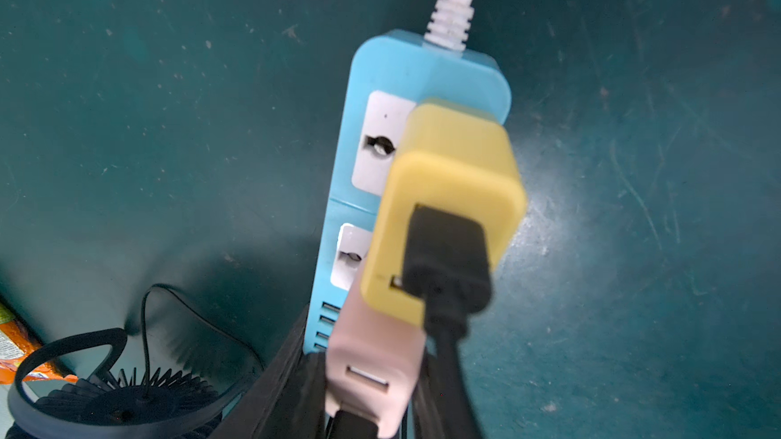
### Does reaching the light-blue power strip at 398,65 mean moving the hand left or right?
right

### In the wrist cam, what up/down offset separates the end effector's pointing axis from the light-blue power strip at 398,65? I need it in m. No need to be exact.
up by 0.08

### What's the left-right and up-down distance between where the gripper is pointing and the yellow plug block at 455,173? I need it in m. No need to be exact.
right by 0.02 and up by 0.06

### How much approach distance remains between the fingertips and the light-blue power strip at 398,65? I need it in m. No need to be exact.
0.03

